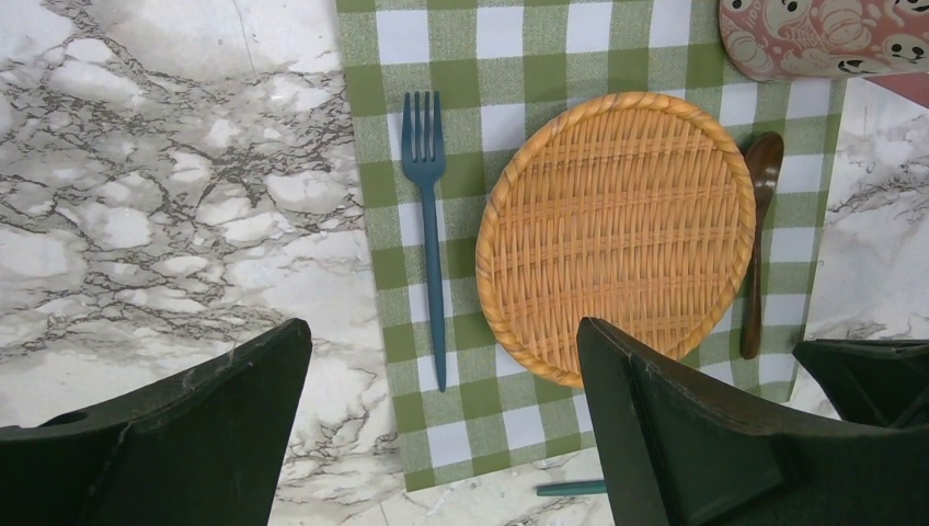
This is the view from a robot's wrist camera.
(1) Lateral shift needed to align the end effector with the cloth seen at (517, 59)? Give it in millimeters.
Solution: 34 to the right
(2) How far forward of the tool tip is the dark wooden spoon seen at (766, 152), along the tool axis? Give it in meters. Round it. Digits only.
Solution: 0.15
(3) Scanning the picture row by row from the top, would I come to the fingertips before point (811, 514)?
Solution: Yes
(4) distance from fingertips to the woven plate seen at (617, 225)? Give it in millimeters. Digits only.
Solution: 173
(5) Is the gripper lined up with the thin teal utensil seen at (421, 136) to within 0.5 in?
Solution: No
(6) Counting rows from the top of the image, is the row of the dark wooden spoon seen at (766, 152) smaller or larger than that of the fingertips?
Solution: Smaller
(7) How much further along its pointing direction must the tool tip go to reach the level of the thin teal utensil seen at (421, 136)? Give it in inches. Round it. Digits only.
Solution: 5
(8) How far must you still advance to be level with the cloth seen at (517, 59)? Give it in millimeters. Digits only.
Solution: 165
